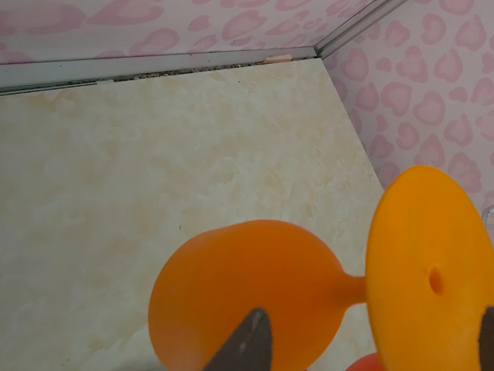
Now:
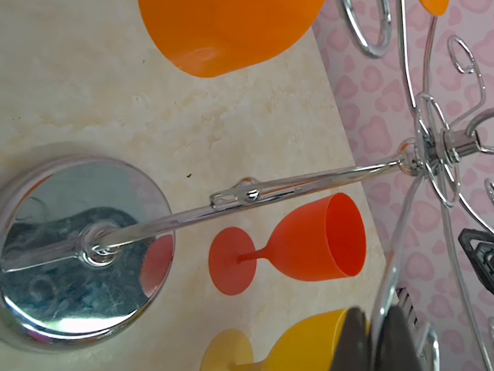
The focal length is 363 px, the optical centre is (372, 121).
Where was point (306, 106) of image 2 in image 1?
[345, 189]
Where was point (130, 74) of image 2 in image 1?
[169, 249]
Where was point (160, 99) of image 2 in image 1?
hidden
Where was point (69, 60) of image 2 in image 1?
[108, 267]
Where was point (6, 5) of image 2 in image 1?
[39, 237]
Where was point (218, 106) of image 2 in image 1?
hidden
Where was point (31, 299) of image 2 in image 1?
out of view
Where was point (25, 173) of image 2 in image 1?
out of view
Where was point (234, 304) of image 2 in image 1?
out of view
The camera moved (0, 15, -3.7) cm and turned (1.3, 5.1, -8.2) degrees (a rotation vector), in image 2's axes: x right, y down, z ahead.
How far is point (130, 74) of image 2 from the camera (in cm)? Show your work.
In image 1: (169, 249)
Lens distortion: small, but non-square pixels can throw off triangulation
Estimated depth: about 39.9 cm
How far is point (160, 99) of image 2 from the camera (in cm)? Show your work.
In image 1: hidden, so can't triangulate
Estimated depth: about 42.3 cm
